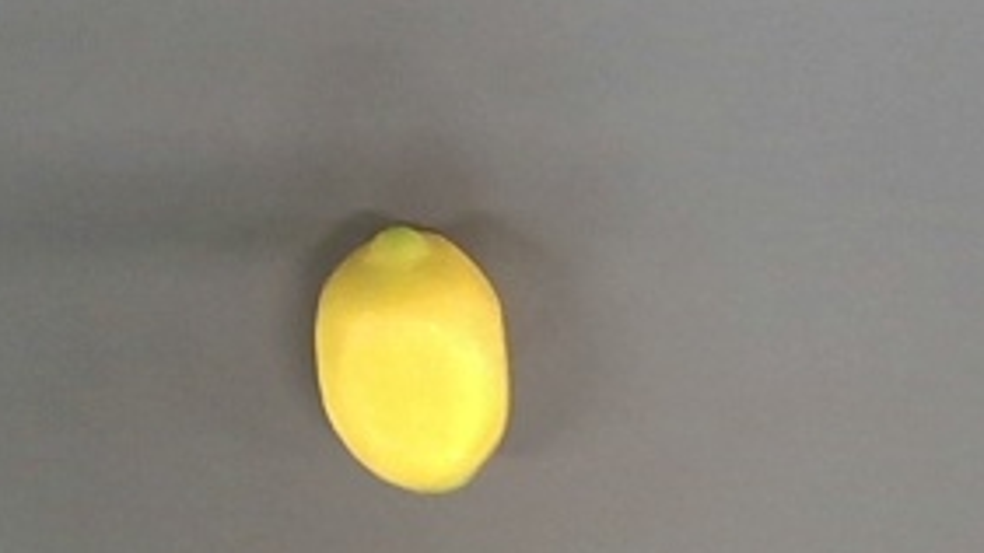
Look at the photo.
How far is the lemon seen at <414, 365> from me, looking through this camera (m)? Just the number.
0.417

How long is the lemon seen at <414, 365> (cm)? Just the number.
8.5

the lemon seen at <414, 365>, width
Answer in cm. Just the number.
5.8

